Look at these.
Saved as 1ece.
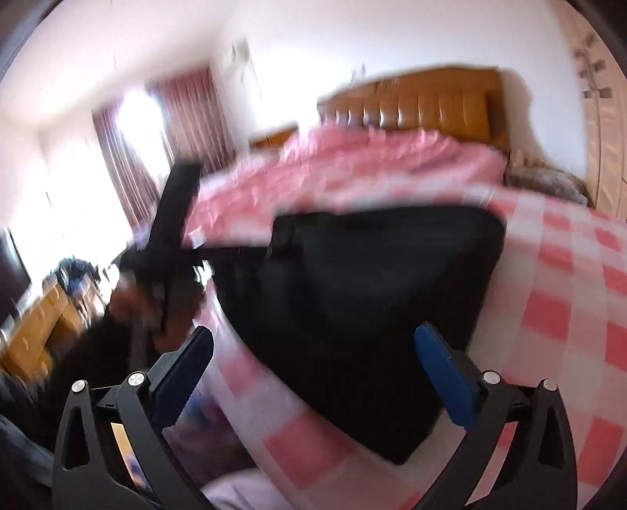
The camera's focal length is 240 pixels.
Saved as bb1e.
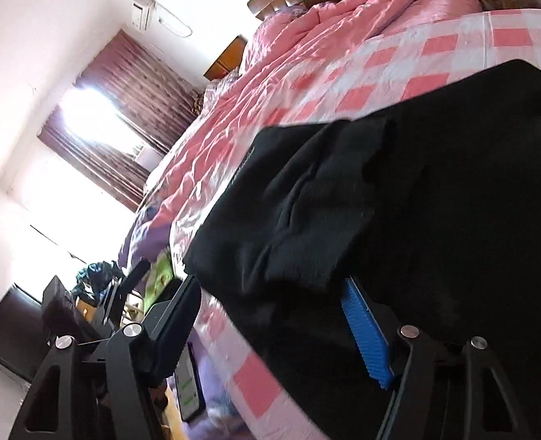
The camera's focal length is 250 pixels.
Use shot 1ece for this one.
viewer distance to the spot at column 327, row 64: 183 cm
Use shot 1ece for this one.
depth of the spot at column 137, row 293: 17 cm
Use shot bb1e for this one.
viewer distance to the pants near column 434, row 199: 15 cm
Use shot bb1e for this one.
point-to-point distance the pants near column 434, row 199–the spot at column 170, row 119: 451 cm
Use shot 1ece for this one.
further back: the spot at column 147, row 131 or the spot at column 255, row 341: the spot at column 147, row 131
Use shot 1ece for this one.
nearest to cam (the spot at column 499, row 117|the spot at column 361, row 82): the spot at column 499, row 117
